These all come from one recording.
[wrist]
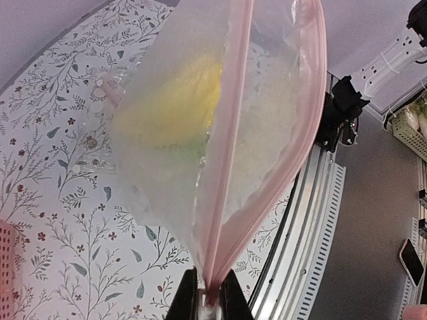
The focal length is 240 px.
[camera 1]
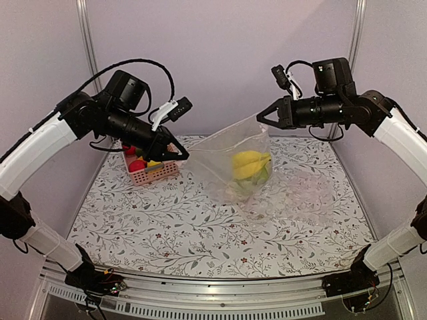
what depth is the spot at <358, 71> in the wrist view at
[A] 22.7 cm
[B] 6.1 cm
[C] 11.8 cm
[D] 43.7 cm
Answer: D
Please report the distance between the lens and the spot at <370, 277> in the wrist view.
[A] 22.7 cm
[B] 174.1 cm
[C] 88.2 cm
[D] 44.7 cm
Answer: D
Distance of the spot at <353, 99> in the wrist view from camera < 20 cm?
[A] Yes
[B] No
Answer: B
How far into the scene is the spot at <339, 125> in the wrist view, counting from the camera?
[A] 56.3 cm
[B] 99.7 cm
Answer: A
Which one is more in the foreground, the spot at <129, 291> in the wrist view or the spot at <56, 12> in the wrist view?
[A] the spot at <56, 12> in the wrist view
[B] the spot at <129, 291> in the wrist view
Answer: B
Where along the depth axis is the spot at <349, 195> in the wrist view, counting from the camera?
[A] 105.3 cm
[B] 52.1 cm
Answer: B
